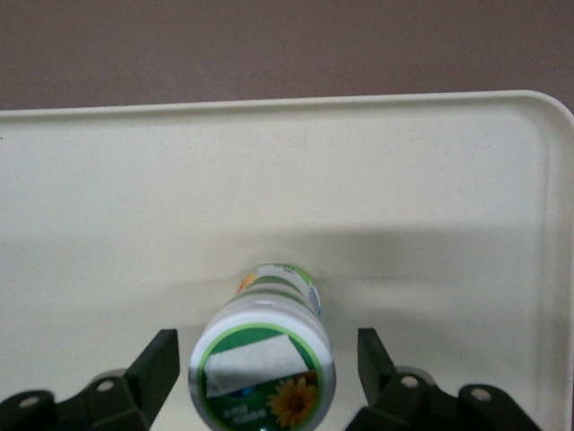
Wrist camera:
The gripper's vertical error to the cream tray seen at (403, 180), expressed in its own frame, is 7cm up.
The along-axis distance from the fingertips to the cream tray seen at (403, 180) works out to 5cm.
In the photo, the cream tray seen at (403, 180) is found to the right of the gripper.
The distance from the fingertips to the green gum seen at (266, 357) is 3cm.
